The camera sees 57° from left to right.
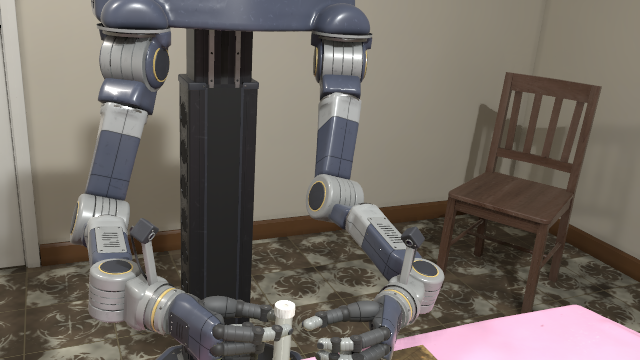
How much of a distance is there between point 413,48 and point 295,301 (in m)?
1.409

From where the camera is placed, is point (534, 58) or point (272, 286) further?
point (534, 58)

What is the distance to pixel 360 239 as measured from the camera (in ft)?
3.436

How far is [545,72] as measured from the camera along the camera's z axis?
10.738 feet

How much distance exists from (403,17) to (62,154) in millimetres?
1695

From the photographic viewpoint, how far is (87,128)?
247.2 cm

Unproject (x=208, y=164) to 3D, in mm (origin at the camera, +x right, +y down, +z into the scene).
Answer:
(-258, -36, 1370)

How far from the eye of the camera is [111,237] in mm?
891

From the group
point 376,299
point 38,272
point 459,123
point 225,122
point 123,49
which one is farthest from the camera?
point 459,123

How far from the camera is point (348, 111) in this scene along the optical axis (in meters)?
1.199

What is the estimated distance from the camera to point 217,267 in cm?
147.1

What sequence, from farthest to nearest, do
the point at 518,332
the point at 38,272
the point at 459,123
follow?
the point at 459,123 → the point at 38,272 → the point at 518,332

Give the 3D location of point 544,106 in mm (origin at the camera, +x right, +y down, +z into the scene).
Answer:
(1252, -410, 3298)

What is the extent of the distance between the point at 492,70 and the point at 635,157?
85.7cm

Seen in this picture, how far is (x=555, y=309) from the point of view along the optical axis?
103.5 cm

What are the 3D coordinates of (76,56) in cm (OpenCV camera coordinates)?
(-97.3, -49.3, 236.4)

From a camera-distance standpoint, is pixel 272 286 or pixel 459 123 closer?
pixel 272 286

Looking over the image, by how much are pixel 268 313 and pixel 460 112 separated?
105.72 inches

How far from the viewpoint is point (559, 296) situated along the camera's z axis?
2.637 meters

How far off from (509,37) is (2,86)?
8.114ft

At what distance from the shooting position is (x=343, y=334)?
224.3 cm

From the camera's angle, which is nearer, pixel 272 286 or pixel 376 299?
pixel 376 299

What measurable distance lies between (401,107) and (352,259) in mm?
838
